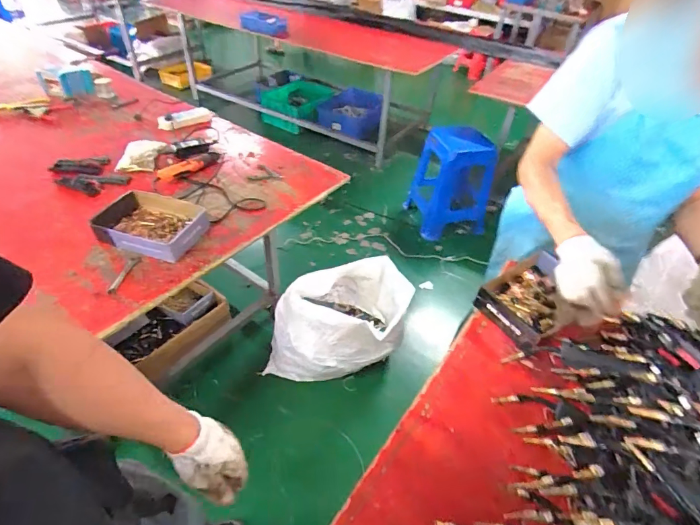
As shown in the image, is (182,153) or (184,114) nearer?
(182,153)

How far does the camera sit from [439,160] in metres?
2.27

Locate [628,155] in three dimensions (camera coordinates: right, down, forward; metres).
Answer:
(0.598, -0.231, 0.852)

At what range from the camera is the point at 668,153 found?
0.83m

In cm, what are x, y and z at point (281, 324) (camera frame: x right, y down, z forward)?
(-24.7, 22.3, 143.4)

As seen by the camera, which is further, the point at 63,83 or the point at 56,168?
the point at 63,83

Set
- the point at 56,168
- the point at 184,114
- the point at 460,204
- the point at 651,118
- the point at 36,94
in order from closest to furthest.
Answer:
1. the point at 651,118
2. the point at 56,168
3. the point at 184,114
4. the point at 36,94
5. the point at 460,204

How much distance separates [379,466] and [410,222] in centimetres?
183.3

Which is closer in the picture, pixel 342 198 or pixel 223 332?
pixel 223 332

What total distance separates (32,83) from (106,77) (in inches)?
12.98

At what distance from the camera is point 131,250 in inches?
40.21

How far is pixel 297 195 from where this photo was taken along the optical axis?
1.28m

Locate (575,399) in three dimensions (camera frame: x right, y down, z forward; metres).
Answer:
(0.429, 0.260, 0.754)

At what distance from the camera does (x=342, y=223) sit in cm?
240.1

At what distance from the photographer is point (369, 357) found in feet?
4.91

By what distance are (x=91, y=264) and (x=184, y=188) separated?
366 mm

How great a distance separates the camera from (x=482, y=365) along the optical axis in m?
0.86

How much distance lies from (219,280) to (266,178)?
846mm

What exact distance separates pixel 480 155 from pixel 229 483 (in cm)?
196.5

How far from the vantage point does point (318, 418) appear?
1.55 m

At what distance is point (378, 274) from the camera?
158.9cm

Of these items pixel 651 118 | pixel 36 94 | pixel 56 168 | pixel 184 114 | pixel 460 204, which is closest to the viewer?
pixel 651 118

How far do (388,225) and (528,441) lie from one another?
1.76 m
